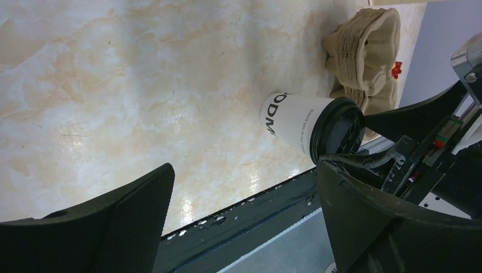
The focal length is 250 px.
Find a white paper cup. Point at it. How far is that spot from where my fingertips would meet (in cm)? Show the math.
Where the fingertips would meet: pixel (245, 168), depth ≈ 14.9 cm
White paper cup: pixel (316, 123), depth ≈ 27.6 cm
Forward = object depth - fingertip depth = 27.6 - 14.9 = 12.7 cm
Right of the fingertips ≈ 8.1 cm
Down from the fingertips ≈ -3.4 cm
Distance = √(forward² + right² + down²) = √(12.7² + 8.1² + (-3.4)²) = 15.4 cm
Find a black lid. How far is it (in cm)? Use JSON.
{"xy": [339, 129], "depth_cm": 28.1}
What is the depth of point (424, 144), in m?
0.17
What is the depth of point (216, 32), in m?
0.28
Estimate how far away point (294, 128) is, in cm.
30.4
